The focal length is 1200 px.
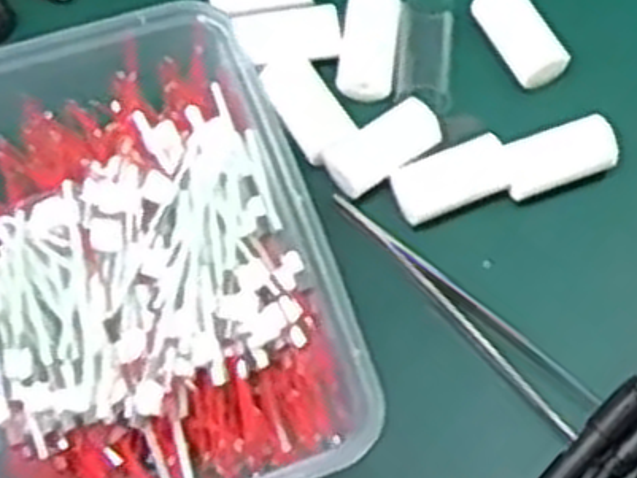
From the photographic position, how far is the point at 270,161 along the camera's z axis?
38.9 cm

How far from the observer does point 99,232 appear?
1.237 feet

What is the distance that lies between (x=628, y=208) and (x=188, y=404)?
18.4 cm

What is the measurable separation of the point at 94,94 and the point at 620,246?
195 millimetres

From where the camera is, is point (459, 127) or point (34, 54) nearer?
point (34, 54)

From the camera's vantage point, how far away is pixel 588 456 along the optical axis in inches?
15.32

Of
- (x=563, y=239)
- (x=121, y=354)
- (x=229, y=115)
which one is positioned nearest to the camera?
(x=121, y=354)

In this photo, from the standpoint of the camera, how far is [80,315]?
376 mm

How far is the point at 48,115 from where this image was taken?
0.416 metres

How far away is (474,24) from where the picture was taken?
1.532 feet

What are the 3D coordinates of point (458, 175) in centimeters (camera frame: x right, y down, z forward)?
(5.1, -2.3, 43.6)

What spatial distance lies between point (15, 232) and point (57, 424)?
0.227ft

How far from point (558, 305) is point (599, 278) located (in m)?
0.019

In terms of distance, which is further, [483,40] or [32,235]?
[483,40]

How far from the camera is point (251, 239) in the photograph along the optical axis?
1.230 feet

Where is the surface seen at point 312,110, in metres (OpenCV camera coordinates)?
(-0.002, -0.047, 0.446)

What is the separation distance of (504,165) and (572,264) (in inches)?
1.73

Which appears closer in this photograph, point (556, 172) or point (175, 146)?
point (175, 146)

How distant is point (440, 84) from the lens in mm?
453

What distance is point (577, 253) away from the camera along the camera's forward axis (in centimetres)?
43.6

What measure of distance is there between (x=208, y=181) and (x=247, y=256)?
0.028 m

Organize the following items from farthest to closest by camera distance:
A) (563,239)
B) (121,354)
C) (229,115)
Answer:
(563,239) > (229,115) > (121,354)

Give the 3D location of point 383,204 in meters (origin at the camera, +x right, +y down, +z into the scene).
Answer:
(0.024, -0.013, 0.437)
